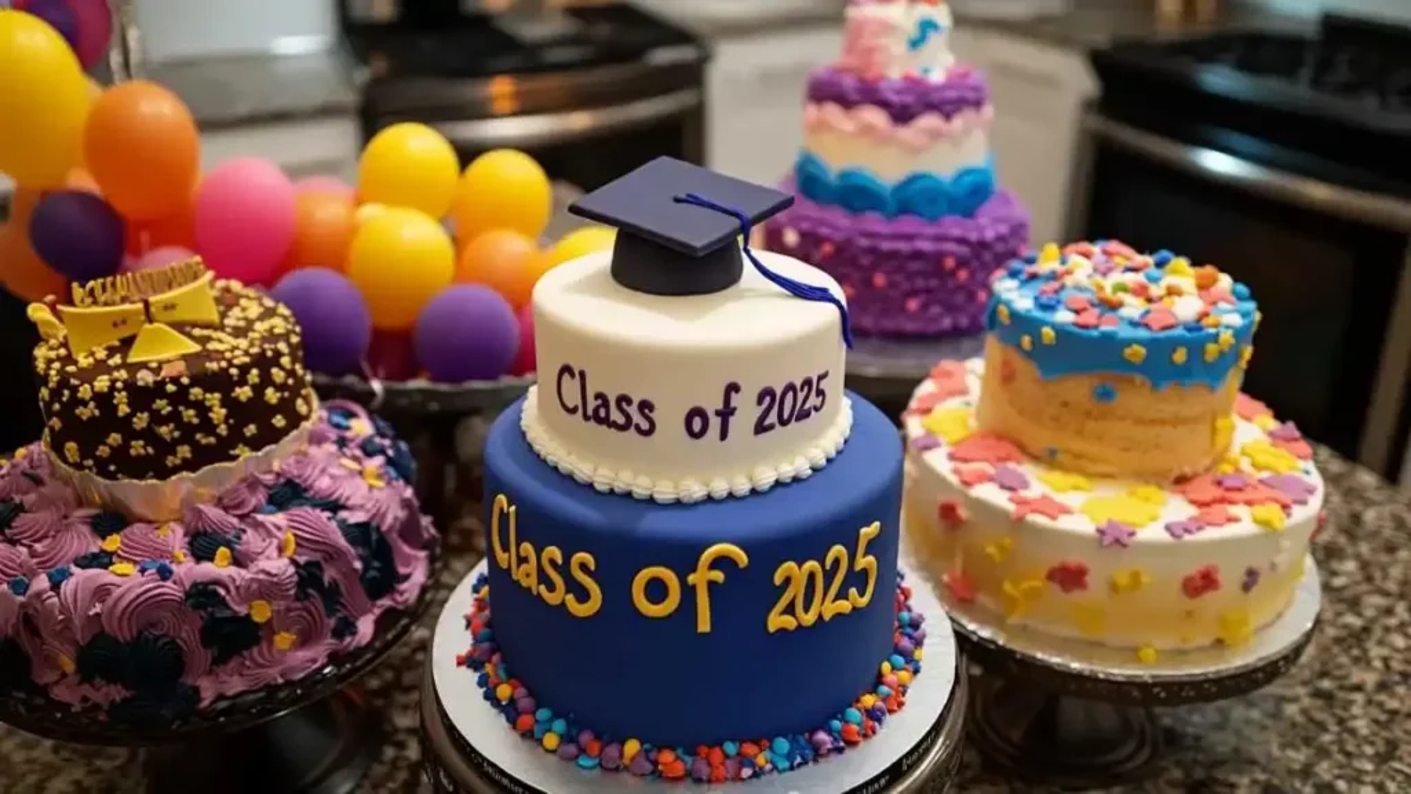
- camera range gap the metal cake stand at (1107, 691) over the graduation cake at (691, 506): 14 cm
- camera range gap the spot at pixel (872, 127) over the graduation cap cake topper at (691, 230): 53 cm
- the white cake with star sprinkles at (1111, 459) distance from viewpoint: 112 cm
